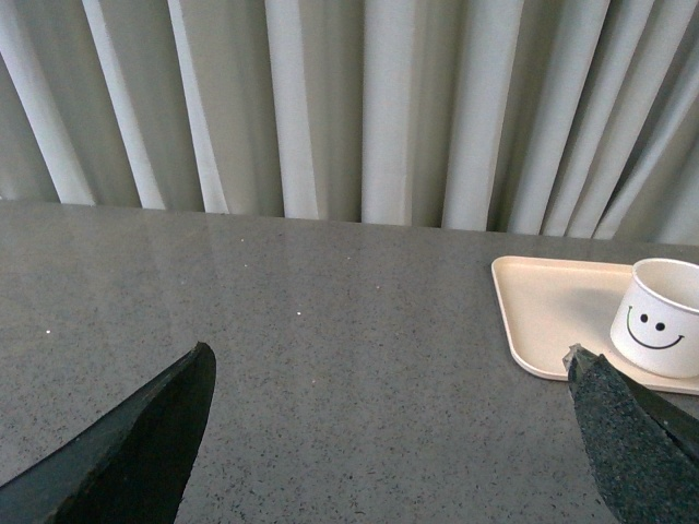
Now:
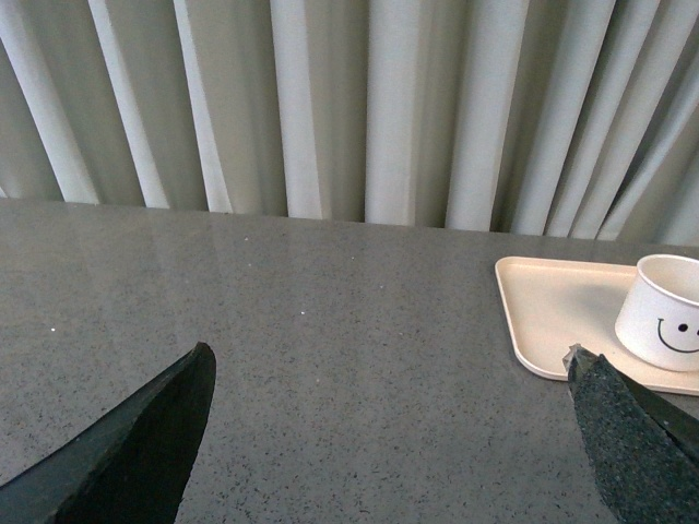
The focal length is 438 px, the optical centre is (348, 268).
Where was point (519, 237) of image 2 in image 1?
[515, 236]
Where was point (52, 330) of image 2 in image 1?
[48, 332]
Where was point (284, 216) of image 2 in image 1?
[280, 217]
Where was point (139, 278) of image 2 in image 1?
[135, 280]
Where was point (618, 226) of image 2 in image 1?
[615, 225]
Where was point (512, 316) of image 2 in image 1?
[509, 315]
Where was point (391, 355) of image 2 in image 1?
[387, 355]
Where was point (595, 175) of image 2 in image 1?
[591, 174]
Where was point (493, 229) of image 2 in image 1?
[489, 229]
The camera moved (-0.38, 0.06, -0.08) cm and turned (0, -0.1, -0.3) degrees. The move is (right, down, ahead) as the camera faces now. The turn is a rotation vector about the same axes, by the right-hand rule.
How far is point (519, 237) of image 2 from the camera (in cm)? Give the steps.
Match in image 1: (515, 236)
Lens distortion: small
With the camera's turn undone = (515, 236) rotated by (0, 0.1, 0.3) degrees = (516, 237)
Parallax in x = 516 - 519 = -3 px, too small to triangulate
Estimated depth: about 67.4 cm
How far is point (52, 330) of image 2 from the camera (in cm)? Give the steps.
Match in image 1: (48, 332)
Lens distortion: small
With the camera's turn undone = (48, 332) rotated by (0, 0.1, 0.3) degrees = (49, 330)
Parallax in x = 49 - 52 = -3 px, too small to triangulate
Estimated depth: about 47.5 cm
